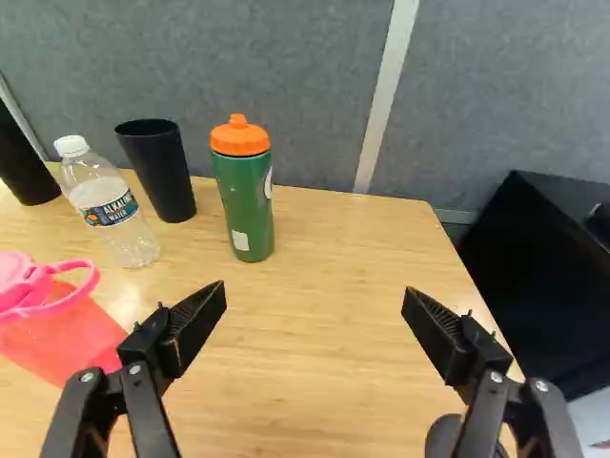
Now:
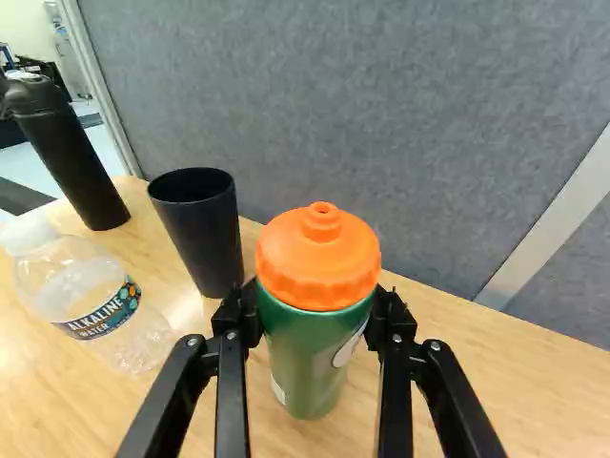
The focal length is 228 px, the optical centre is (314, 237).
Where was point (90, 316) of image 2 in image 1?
[116, 201]
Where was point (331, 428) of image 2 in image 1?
[281, 256]
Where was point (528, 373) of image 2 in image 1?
[378, 215]
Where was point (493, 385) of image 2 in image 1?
[361, 222]
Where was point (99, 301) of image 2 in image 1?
[120, 193]
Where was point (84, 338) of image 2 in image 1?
[110, 222]
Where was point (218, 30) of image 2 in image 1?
[127, 14]
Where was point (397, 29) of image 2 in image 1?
[264, 18]
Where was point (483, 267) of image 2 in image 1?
[350, 170]
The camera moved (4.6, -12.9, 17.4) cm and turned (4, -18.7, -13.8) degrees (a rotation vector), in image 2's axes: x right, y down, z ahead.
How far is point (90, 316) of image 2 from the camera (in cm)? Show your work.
Same point in image 1: (116, 201)
Lens distortion: small
Corrected for the turn = (116, 201) rotated by (-4, 18.7, 13.8) degrees = (231, 193)
Disparity in x = 231 - 90 = 141 px
Pixels from centre = 231 - 314 = -83 px
Depth = (focal length * move right - pixels from centre * move ahead) / disparity = (228 * 4.6 - (-83) * 17.4) / 141 = (1048.8 - (-1444.2)) / 141 = 2493 / 141 = 17.7 cm
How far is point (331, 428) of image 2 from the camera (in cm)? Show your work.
Same point in image 1: (281, 256)
Lens distortion: small
Corrected for the turn = (281, 256) rotated by (-4, 18.7, 13.8) degrees = (350, 273)
Disparity in y = 273 - 428 = -155 px
Pixels from centre = 273 - 237 = 36 px
Depth = (focal length * move down - pixels from centre * move ahead) / disparity = (228 * (-12.9) - 36 * 17.4) / (-155) = (-2941.2 - 626.4) / (-155) = -3567.6 / (-155) = 23.0 cm
